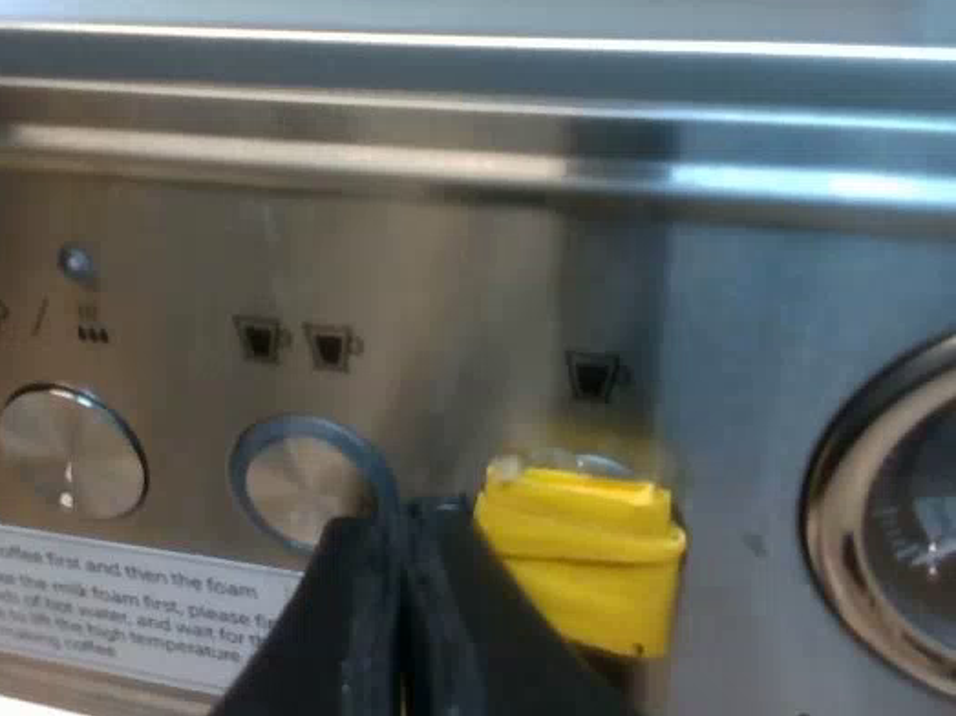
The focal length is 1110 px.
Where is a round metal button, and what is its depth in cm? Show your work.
Pixel: (75, 453)
Endpoints: (8, 402), (140, 501)
Size in the image = √((140 − 8)² + (501 − 402)²) = 165 px
True size ≈ 1.9 cm
Distance = focal length × true size / size in the image = 1110 × 1.9 / 165 = 12.8 cm
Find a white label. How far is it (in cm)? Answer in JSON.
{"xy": [134, 612], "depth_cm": 15.0}
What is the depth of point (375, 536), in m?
0.112
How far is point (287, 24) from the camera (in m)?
0.104
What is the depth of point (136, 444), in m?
0.131
